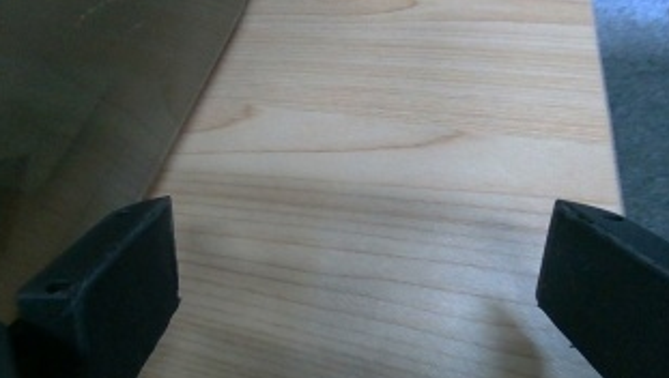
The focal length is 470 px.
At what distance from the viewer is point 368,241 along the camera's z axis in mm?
122

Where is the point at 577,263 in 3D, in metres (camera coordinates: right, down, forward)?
(0.042, 0.013, 0.082)

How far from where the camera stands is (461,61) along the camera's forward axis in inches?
6.25

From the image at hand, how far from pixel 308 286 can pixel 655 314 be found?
0.233 feet

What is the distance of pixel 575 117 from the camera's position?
14.4 cm

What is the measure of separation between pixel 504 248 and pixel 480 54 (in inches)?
2.86

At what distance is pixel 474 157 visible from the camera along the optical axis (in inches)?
5.36

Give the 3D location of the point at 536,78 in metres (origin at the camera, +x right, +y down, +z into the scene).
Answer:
(0.064, -0.035, 0.153)

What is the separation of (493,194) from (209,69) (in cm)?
10.1

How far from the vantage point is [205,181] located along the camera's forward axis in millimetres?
134

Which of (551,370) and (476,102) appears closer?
(551,370)

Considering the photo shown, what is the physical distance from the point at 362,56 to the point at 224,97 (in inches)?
1.92

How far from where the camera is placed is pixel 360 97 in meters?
0.15

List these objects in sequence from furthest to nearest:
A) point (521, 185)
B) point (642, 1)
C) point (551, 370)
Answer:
point (642, 1)
point (521, 185)
point (551, 370)

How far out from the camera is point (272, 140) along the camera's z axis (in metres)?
0.14

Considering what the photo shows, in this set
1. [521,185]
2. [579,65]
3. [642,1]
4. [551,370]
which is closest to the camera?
[551,370]

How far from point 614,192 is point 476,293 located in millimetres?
50

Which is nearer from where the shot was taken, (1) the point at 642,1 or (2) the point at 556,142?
(2) the point at 556,142

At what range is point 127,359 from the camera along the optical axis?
69 millimetres

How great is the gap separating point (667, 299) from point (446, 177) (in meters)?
0.07

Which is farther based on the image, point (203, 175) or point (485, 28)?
point (485, 28)

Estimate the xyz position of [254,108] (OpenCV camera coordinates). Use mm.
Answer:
(-26, -26, 150)

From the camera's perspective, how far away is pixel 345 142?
141 millimetres
